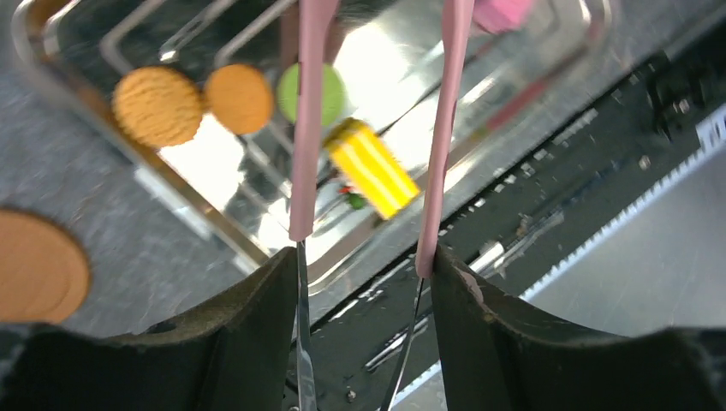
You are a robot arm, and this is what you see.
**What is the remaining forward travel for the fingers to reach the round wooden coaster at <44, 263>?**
1.8 in.

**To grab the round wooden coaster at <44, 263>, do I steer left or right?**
Left.

